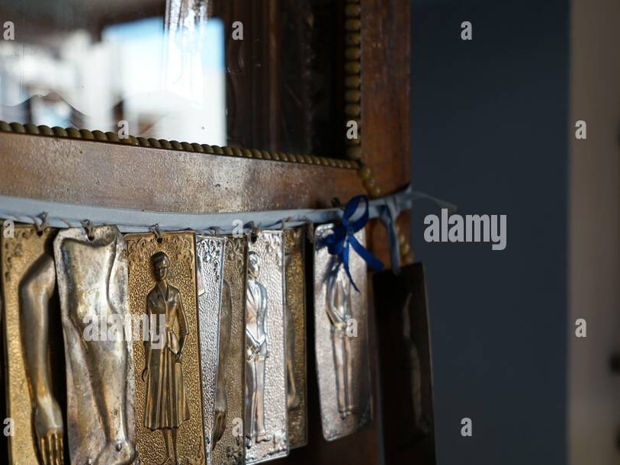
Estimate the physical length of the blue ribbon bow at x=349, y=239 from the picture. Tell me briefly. About 4.5cm.
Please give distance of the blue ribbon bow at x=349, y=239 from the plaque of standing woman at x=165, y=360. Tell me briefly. ~14.1cm
